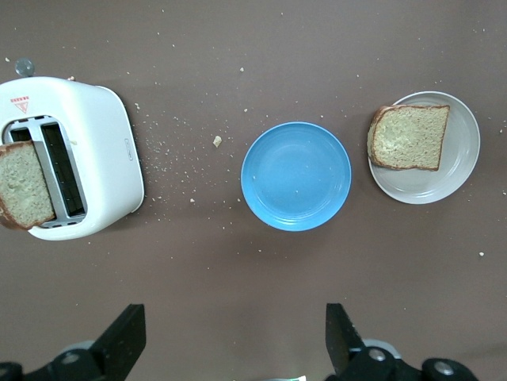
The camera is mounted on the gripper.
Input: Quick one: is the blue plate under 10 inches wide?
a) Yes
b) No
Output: a
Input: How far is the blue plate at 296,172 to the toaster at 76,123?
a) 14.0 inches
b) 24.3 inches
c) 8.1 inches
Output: a
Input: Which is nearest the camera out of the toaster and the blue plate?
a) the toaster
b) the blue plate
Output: a
